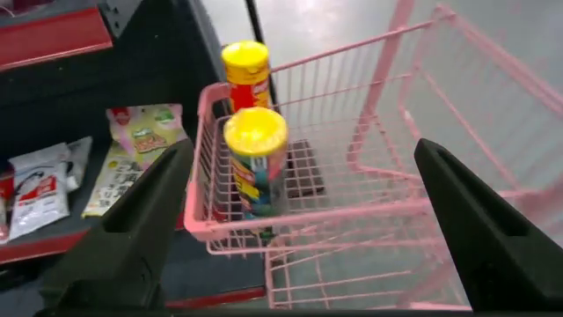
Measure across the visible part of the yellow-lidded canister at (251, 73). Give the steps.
Physical size ≈ 6.1 cm
Edge pixels: (227, 78), (268, 71)
Size in pixels = √((268 − 227)² + (78 − 71)²) = 42 px
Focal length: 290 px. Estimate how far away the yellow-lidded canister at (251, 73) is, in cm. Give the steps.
Distance = focal length × physical size ÷ size in pixels = 290 × 6.1 ÷ 42 = 42.1 cm
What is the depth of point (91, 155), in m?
0.799
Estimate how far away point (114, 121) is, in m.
0.592
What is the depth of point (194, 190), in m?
0.378
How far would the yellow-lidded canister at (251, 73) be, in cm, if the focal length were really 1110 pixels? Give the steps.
Distance = focal length × physical size ÷ size in pixels = 1110 × 6.1 ÷ 42 = 161.2 cm
